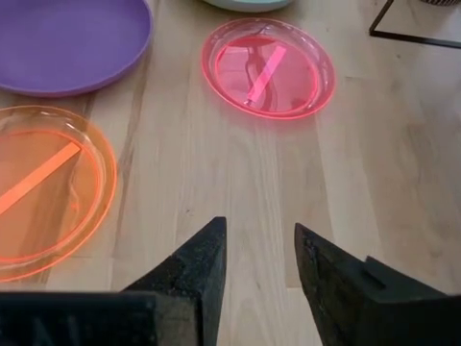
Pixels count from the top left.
| the translucent orange plate at pixel (16,173) along-axis offset from the fingertips (cm) | 15.5 |
| the translucent orange plate at pixel (16,173) left-right offset relative to the gripper (cm; count right as positive) | -19.3 |
